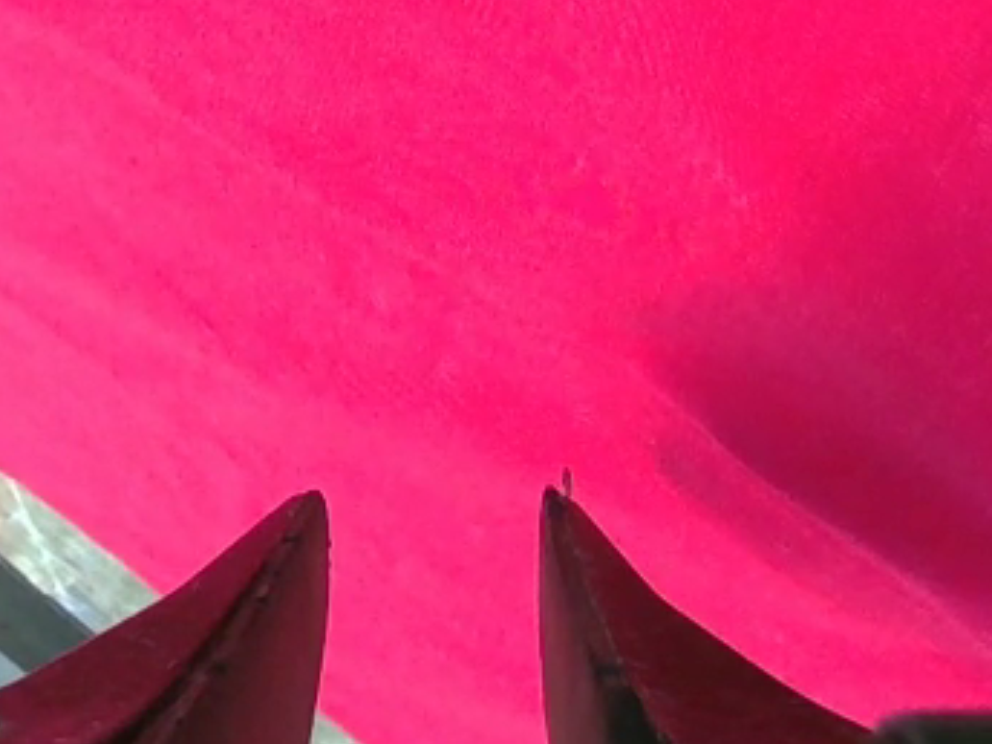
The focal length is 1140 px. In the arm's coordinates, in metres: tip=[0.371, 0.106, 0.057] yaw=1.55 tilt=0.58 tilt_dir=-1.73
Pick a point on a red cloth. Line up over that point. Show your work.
Red cloth: pixel (788, 119)
Going straight down, the gripper lands at: (584, 340)
Offset right in the picture ≈ 0.024 m
Offset up in the picture ≈ 0.048 m
Picture right, in the arm's axes = (cos(yaw), sin(yaw)) = (cos(1.55), sin(1.55)) = (0.021, 1.000)
Picture up, in the arm's axes = (-sin(yaw), cos(yaw)) = (-1.000, 0.021)
Move = offset right × picture right + offset up × picture up = 0.024 × (0.021, 1.000) + 0.048 × (-1.000, 0.021) = (-0.047, 0.025) m
Goal = tip + move = (0.371, 0.106) + (-0.047, 0.025) = (0.324, 0.131) m
Length of the move = √((-0.047)² + 0.025²) = 0.053 m
Lined up already (within 0.02 m)? 0.053 ≥ 0.02, so no
